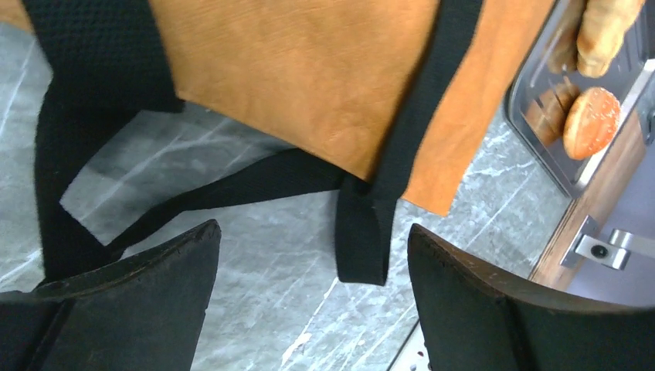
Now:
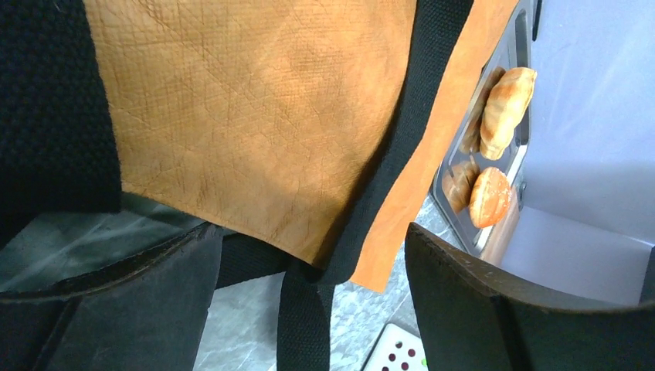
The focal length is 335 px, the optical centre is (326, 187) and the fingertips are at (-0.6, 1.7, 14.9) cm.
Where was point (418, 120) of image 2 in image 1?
[463, 23]
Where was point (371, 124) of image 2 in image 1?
[409, 33]
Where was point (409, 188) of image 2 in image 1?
[467, 104]
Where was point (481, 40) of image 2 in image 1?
out of view
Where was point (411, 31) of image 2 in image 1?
out of view
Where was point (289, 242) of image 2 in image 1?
[338, 156]
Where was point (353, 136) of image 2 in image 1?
[390, 47]
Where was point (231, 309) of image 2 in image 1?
[295, 219]
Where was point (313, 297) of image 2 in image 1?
[368, 211]
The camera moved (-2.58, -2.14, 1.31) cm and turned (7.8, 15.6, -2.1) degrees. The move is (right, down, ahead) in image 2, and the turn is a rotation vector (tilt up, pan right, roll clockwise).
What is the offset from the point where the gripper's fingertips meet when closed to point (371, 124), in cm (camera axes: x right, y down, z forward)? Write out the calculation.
In image 1: (409, 33)
Lens distortion: small
Corrected for the turn = (409, 33) rotated by (-7.8, -15.6, 2.1) degrees = (319, 90)
Shift in x = 319 - 371 = -52 px
Pixels from centre = 319 - 326 = -7 px
Depth = (focal length · move right - pixels from centre · move ahead) / shift = (335 · (-2.58) - (-7) · 1.31) / (-52) = (-864.3 - (-9.17)) / (-52) = -855.13 / (-52) = 16.4 cm
Right of the camera = (x - centre x) · depth / focal length = (371 - 326) · 16.4 / 335 = 2.2 cm
Down from the camera = (y - centre y) · depth / focal length = (124 - 187) · 16.4 / 335 = -3.1 cm
From the fingertips = (right, down, depth) - fingertips = (2.2, -3.1, 16.4) - (-0.6, 1.7, 14.9) = (2.8, -4.8, 1.5) cm
Between the fingers? no
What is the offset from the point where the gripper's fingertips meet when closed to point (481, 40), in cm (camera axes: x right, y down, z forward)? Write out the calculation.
In image 1: out of view, so can't triangulate
Depth by eye ≈ 24.8 cm
Right of the camera ≈ 11.6 cm
Down from the camera ≈ -11.0 cm
From the fingertips = (right, down, depth) - fingertips = (11.6, -11.0, 24.8) - (-0.6, 1.7, 14.9) = (12.2, -12.7, 9.9) cm
Between the fingers? no
